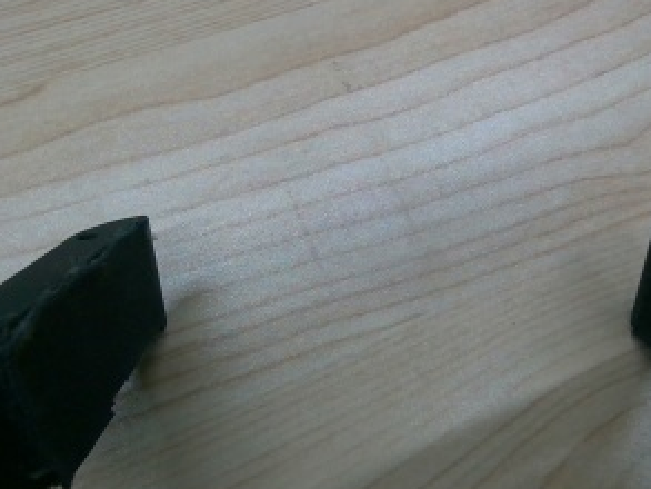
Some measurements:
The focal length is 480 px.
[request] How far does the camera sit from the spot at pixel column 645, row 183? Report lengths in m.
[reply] 0.105 metres.
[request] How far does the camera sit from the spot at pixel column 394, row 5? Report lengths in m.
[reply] 0.128 metres.
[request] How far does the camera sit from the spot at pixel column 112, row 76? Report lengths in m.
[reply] 0.124 metres.
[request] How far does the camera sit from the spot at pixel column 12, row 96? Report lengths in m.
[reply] 0.123 metres.
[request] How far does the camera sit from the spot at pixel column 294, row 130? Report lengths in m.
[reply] 0.116 metres.
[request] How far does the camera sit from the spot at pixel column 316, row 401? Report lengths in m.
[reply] 0.094 metres.
